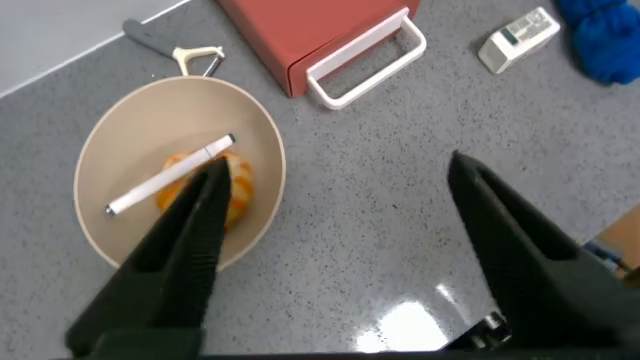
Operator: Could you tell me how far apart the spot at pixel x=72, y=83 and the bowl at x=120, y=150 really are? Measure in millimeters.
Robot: 182 mm.
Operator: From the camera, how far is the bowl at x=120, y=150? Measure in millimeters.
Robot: 339 mm.
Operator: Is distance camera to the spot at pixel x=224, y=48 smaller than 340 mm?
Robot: Nope.
